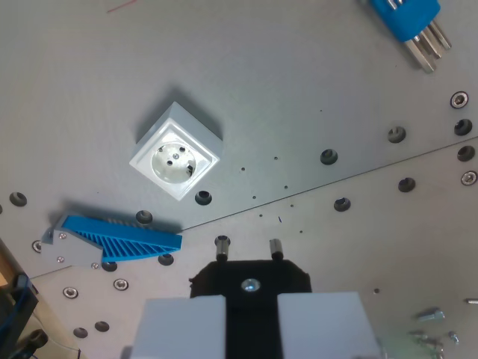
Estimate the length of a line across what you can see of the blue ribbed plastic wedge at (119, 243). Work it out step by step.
Physical span ≈ 3.9 cm
Edges: (116, 261), (123, 224)
Span in the image = √((123 - 116)² + (261 - 224)²) = 38 px
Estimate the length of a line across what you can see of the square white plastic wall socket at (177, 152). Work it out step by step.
Physical span ≈ 7.2 cm
Edges: (153, 181), (201, 124)
Span in the image = √((201 - 153)² + (181 - 124)²) = 75 px
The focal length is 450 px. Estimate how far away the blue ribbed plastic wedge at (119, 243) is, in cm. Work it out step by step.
Distance from the camera = focal length · physical span / span in the image = 450 · 3.9 / 38 = 46.2 cm
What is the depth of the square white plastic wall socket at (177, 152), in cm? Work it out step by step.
Distance from the camera = focal length · physical span / span in the image = 450 · 7.2 / 75 = 43.2 cm
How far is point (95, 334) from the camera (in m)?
0.591
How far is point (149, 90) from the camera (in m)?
0.431
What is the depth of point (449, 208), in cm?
50.4
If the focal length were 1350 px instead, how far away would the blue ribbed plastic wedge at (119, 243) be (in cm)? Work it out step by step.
Distance from the camera = focal length · physical span / span in the image = 1350 · 3.9 / 38 = 138.6 cm
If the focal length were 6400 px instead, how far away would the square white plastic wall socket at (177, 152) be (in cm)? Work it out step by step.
Distance from the camera = focal length · physical span / span in the image = 6400 · 7.2 / 75 = 614.4 cm
